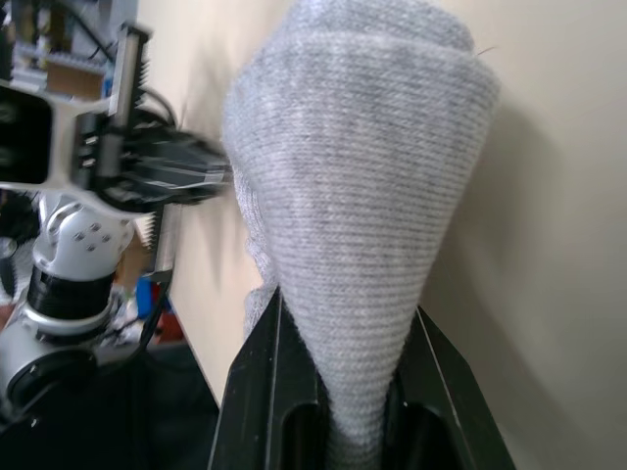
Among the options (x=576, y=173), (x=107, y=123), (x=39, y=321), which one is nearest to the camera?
(x=576, y=173)

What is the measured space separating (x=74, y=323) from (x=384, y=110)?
362mm

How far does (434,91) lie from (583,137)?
4.0 cm

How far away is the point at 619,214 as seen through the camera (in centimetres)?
6.9

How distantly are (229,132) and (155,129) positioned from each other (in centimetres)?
13.5

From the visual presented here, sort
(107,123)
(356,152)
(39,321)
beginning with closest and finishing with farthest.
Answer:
(356,152)
(107,123)
(39,321)

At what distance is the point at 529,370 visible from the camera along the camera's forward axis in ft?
0.268

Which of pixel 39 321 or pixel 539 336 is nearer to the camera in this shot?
pixel 539 336

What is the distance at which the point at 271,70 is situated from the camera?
0.200 ft

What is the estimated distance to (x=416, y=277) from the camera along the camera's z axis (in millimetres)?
61

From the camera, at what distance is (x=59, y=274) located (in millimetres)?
297

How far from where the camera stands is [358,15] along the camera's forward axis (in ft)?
0.198

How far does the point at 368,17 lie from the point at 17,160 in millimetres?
195

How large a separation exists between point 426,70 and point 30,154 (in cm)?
20.3

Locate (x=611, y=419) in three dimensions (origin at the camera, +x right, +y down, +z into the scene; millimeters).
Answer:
(55, 35, 70)

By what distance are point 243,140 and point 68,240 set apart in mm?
270

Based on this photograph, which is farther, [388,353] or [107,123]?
[107,123]

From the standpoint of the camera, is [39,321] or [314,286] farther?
[39,321]

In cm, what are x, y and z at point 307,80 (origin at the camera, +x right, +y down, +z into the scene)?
(-0.1, -2.3, 5.7)

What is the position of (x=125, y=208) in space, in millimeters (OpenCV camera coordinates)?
(-101, -13, 207)

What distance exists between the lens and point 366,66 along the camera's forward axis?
56 millimetres

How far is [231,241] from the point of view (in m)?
0.244

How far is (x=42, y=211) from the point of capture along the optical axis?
26.5cm
